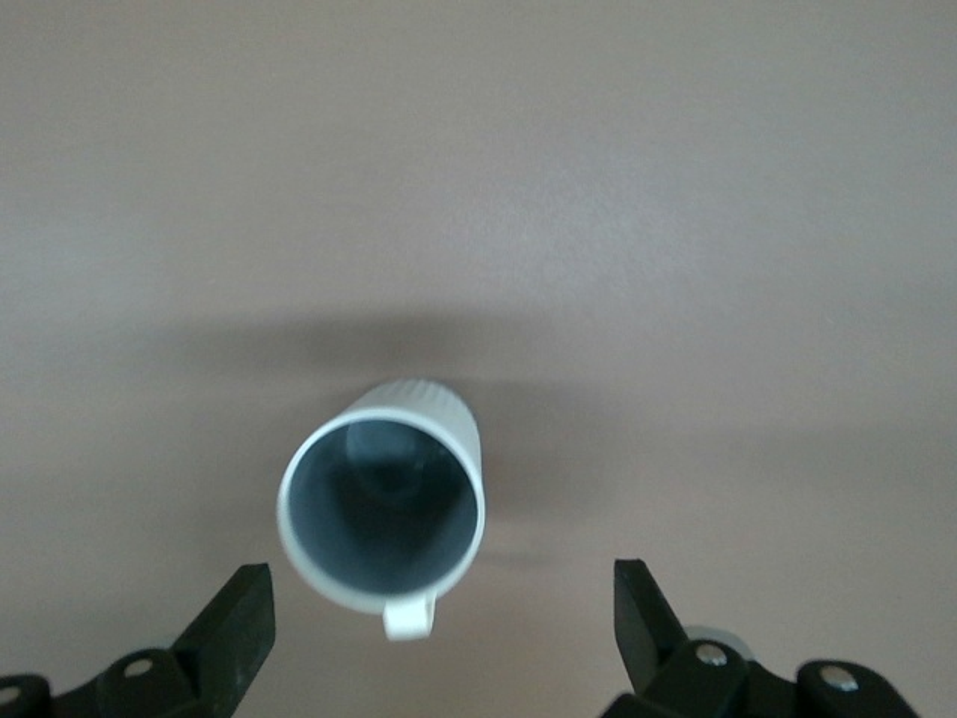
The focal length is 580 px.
Q: Which way is the loop handle at pixel column 407, row 614 from the hand, and how far along each of the hand's axes? Reply in plain English.
A: Looks like 20mm to the left, 55mm down and 73mm forward.
